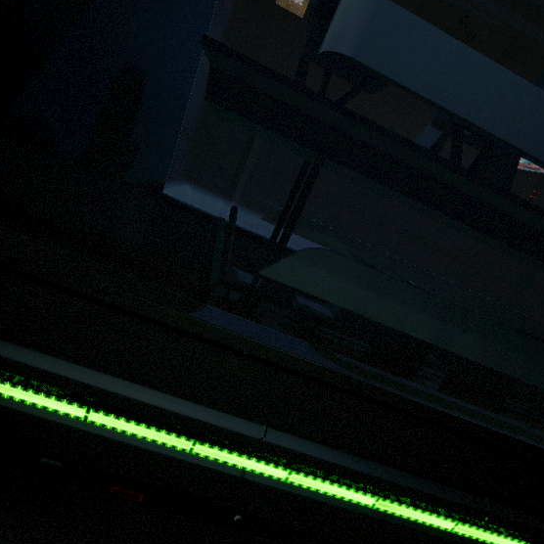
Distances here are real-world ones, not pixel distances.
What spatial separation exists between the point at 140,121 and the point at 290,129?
1254 millimetres

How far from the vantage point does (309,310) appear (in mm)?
3231

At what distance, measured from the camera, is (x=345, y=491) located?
5.21 ft

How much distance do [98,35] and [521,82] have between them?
2.01 m

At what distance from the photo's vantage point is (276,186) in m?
24.7

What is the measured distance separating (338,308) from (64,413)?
8.47 ft

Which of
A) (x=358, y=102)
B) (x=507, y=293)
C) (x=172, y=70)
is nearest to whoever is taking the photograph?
(x=172, y=70)

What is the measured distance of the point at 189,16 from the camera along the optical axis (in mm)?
2572

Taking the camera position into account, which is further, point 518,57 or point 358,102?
point 518,57

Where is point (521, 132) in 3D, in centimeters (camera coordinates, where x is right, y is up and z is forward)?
(110, 62, 137)

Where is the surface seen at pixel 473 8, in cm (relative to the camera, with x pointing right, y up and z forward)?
(1952, 2556, 3022)

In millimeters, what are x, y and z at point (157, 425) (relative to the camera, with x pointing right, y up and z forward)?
(-543, -725, 1486)

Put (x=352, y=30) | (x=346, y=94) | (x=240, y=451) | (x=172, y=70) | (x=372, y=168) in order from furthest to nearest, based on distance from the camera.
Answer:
(x=172, y=70) → (x=372, y=168) → (x=346, y=94) → (x=240, y=451) → (x=352, y=30)

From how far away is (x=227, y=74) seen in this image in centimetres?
188

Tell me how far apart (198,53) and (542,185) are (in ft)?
53.8

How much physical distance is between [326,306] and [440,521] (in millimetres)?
2179

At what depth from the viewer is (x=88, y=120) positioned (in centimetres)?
183

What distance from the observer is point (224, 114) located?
2.31m

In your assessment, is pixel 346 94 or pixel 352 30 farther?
pixel 346 94

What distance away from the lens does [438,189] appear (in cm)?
213

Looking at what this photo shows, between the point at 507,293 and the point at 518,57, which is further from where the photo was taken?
the point at 518,57

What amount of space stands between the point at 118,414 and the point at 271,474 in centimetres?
79

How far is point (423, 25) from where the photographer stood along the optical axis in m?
1.25
